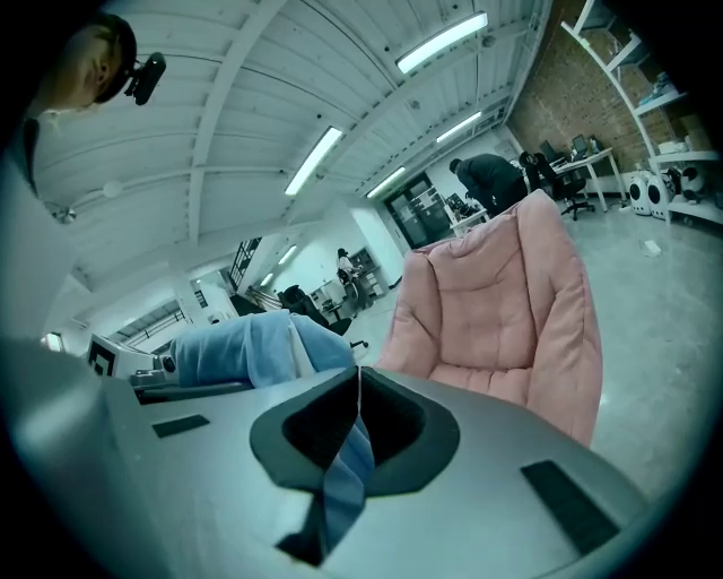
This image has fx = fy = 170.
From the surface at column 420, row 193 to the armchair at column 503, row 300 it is 5.07 m.
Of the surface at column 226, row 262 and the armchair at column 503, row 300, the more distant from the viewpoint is the surface at column 226, row 262.
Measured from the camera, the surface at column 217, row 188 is 1.70 m away.
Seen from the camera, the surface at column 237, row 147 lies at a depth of 1.38 m.
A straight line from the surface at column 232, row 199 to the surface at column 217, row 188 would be 0.40 m long.
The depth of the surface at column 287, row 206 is 3.31 m.
